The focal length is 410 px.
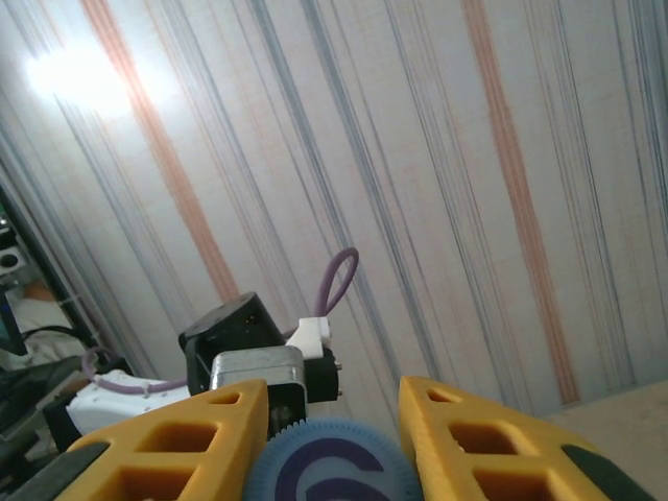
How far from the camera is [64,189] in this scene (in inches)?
27.02

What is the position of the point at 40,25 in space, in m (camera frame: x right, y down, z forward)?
(-0.445, -0.340, 0.624)

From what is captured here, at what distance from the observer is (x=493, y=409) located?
0.075 meters

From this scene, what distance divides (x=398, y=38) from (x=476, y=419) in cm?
65.0

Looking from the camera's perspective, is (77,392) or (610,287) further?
(610,287)

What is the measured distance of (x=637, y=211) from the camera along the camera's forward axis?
2.234 feet

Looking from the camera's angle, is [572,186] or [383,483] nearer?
[383,483]

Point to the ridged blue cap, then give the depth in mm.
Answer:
(330, 475), 70 mm

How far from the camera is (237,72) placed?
634 mm

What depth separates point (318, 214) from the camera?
68.9 cm

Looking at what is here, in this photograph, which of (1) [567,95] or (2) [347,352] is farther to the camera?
(2) [347,352]

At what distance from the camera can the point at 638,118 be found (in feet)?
2.099

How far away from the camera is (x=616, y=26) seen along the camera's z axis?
0.606 m

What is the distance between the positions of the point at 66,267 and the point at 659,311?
1.059 metres

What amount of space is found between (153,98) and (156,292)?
12.96 inches

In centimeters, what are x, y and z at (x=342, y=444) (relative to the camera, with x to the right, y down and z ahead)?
(0.2, 3.5, 7.2)

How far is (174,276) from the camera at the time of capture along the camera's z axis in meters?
0.723

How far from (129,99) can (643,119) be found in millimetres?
810
